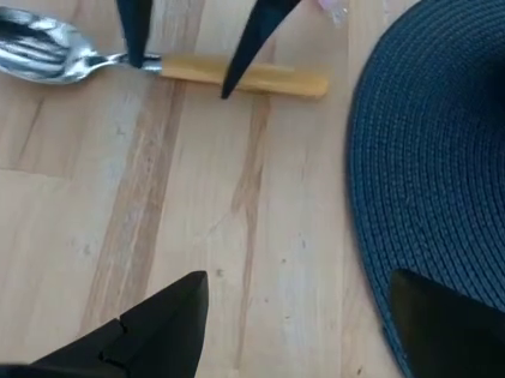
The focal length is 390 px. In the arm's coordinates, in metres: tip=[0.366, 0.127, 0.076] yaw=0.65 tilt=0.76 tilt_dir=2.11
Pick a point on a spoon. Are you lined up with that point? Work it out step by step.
Spoon: pixel (32, 46)
Where the gripper would land if it went straight down: (264, 322)
Error right in the image ≈ -0.119 m
Error up in the image ≈ 0.126 m
Image right, in the arm's axes = (cos(yaw), sin(yaw)) = (cos(0.65), sin(0.65)) = (0.796, 0.605)
Image up, in the arm's axes = (-sin(yaw), cos(yaw)) = (-0.605, 0.796)
Move = error right × image right + error up × image up = -0.119 × (0.796, 0.605) + 0.126 × (-0.605, 0.796) = (-0.171, 0.028) m
Goal = tip + move = (0.366, 0.127) + (-0.171, 0.028) = (0.195, 0.155) m
Distance to move = √((-0.171)² + 0.028²) = 0.173 m
Lined up (within 0.02 m)? 0.173 ≥ 0.02, so no
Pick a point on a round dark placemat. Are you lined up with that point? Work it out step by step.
Round dark placemat: pixel (496, 202)
Where the gripper would land if it went straight down: (264, 322)
Error right in the image ≈ 0.133 m
Error up in the image ≈ 0.068 m
Image right, in the arm's axes = (cos(yaw), sin(yaw)) = (cos(0.65), sin(0.65)) = (0.796, 0.605)
Image up, in the arm's axes = (-sin(yaw), cos(yaw)) = (-0.605, 0.796)
Move = error right × image right + error up × image up = 0.133 × (0.796, 0.605) + 0.068 × (-0.605, 0.796) = (0.065, 0.135) m
Goal = tip + move = (0.366, 0.127) + (0.065, 0.135) = (0.431, 0.262) m
Distance to move = √(0.065² + 0.135²) = 0.150 m
Lined up (within 0.02 m)? 0.150 ≥ 0.02, so no
